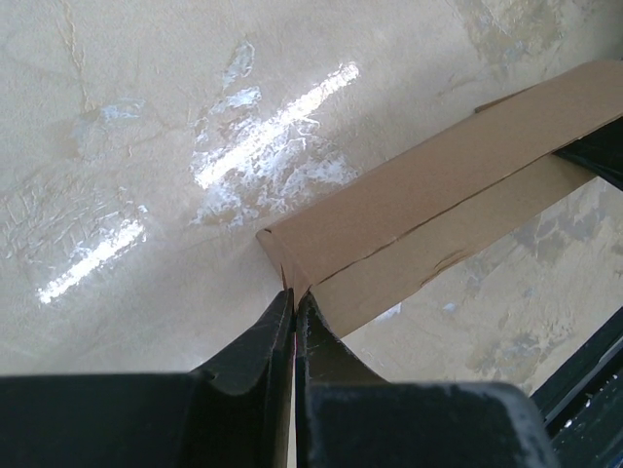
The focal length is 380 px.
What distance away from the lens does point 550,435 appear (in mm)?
308

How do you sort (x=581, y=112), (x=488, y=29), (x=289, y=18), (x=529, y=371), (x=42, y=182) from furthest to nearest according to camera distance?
(x=529, y=371)
(x=488, y=29)
(x=289, y=18)
(x=42, y=182)
(x=581, y=112)

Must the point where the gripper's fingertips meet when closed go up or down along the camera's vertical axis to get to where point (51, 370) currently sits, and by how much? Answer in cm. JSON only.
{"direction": "down", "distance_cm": 5.4}

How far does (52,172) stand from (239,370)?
205 millimetres

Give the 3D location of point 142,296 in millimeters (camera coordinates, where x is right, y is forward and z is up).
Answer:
(-107, 231, -36)

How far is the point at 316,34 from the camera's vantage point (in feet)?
0.79

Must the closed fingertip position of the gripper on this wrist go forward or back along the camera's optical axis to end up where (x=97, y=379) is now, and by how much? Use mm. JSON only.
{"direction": "back", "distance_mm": 115}

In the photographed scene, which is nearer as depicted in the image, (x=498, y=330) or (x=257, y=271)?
(x=257, y=271)

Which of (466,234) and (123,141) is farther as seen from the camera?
(123,141)

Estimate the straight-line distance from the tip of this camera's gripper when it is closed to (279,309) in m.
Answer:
0.03

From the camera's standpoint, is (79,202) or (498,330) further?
(498,330)

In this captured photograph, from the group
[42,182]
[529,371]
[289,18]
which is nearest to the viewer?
[42,182]

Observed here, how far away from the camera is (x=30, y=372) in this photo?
22.0cm

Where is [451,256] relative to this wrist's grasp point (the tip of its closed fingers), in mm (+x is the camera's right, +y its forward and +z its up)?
(74, 39, 15)

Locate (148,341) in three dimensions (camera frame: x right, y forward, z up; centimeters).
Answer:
(-10.5, 23.3, -6.5)

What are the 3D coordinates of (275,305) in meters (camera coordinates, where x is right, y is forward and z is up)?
(-0.014, 0.125, -0.023)

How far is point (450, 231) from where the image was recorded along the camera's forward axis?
7.27 inches

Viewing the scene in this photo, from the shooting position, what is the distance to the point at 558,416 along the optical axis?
1.019 feet

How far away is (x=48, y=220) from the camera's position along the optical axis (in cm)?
21.6

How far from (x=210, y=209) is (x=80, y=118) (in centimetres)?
8.9

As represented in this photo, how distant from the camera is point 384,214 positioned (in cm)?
14.4

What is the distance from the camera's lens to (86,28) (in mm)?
213

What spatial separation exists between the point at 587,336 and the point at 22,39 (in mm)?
442

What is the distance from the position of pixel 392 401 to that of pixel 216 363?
57mm

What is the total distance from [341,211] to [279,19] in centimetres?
15.7

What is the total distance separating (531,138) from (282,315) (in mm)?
124

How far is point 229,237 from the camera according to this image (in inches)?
9.43
